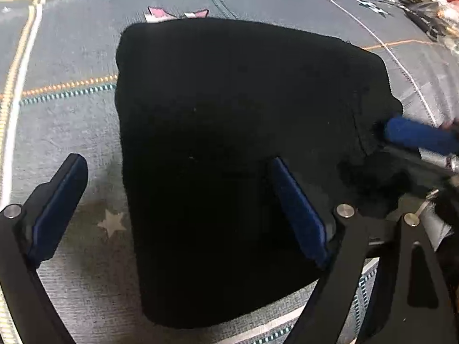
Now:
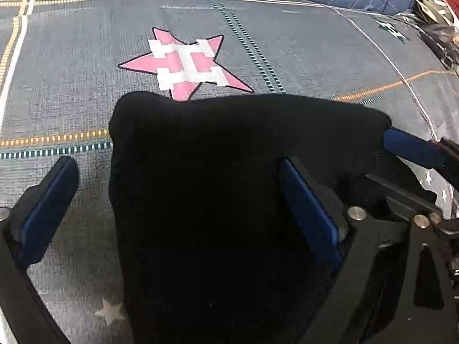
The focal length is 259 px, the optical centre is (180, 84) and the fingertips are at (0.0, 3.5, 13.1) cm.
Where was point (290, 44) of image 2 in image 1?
[272, 18]
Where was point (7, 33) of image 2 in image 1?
[24, 18]
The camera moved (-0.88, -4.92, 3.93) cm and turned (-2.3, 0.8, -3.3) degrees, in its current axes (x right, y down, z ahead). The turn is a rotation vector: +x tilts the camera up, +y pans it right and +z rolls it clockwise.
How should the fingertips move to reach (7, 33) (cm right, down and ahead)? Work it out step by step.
In image 1: (24, 18)
Lens distortion: too large to triangulate
Depth by eye ≈ 22.5 cm
Right of the camera ≈ -18.2 cm
Down from the camera ≈ -5.4 cm
Offset = (right, down, depth) − fingertips = (-18.2, -5.4, 22.5) − (0.0, 3.5, 13.1) = (-18.2, -8.9, 9.4) cm
Is that point where the fingertips would close? no
